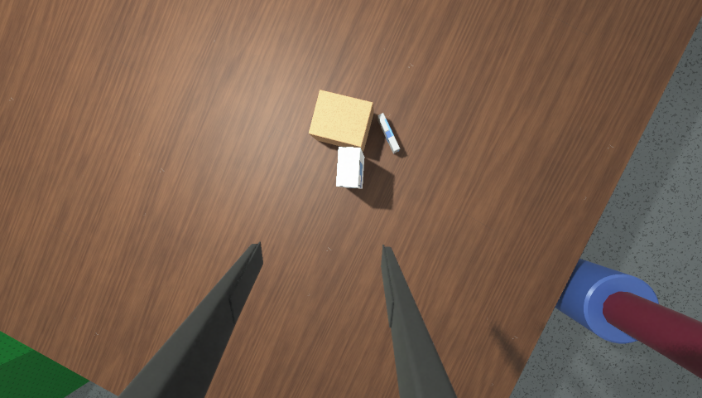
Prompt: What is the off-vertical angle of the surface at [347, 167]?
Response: around 90 degrees

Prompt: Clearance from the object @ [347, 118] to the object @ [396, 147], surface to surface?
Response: around 0.8 cm

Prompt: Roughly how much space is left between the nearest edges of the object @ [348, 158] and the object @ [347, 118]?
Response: around 0.7 cm

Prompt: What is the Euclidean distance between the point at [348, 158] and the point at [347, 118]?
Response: around 6.8 cm

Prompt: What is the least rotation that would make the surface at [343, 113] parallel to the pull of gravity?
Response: around 90 degrees

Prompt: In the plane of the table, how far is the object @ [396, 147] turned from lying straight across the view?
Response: around 65 degrees

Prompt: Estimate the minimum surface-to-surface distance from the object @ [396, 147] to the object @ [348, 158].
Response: around 3.9 cm

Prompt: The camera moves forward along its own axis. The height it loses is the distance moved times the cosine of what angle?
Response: around 6 degrees

